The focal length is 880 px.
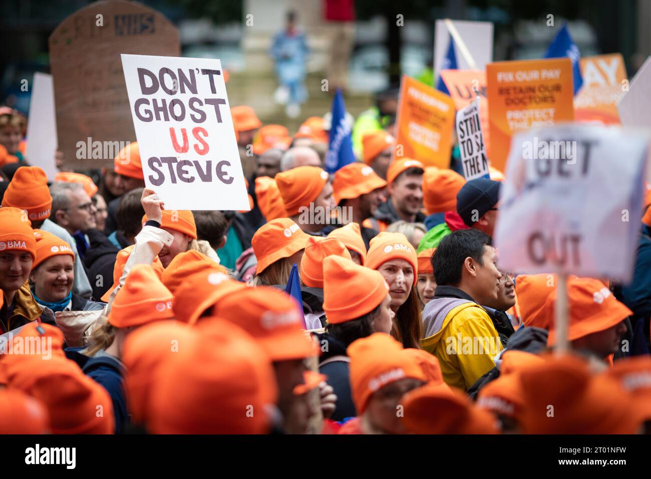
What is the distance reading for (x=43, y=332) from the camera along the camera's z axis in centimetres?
398

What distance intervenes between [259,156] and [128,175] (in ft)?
7.43

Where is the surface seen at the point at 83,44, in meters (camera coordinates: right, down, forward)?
(-2.03, -1.63, 7.39)

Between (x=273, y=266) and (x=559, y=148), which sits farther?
(x=273, y=266)

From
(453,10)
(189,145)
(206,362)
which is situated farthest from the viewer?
(453,10)

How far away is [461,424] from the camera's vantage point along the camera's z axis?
3.03m

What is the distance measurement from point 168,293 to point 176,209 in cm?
129

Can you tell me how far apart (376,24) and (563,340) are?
102ft

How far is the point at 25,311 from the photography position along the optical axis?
17.7ft

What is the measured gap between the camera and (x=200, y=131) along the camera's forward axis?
18.0ft

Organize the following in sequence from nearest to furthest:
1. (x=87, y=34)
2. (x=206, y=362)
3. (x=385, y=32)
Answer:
1. (x=206, y=362)
2. (x=87, y=34)
3. (x=385, y=32)

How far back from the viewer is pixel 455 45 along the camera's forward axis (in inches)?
404

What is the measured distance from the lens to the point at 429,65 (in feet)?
75.2

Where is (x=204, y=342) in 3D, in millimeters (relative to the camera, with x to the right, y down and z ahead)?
(-356, 302, 2580)

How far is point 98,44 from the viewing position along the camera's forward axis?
7.45m

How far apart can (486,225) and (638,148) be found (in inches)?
127

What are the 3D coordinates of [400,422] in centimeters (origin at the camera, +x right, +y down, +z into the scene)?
(29, 71, 343)

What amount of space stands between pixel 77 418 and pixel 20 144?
329 inches

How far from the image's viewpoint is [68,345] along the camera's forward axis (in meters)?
5.16

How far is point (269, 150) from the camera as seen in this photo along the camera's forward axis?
9.37 meters

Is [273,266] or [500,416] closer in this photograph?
[500,416]

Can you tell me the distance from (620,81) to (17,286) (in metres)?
8.16

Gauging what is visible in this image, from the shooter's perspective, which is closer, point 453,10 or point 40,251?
point 40,251
